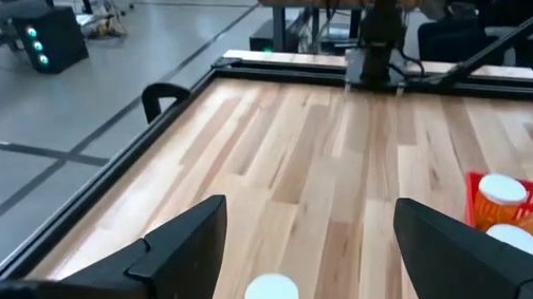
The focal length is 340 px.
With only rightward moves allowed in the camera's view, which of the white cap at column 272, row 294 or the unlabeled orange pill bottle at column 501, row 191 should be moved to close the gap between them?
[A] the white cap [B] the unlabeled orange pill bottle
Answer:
[A] the white cap
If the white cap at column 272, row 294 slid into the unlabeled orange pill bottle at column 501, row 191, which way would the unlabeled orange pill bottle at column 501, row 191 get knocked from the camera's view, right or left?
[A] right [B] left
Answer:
[A] right
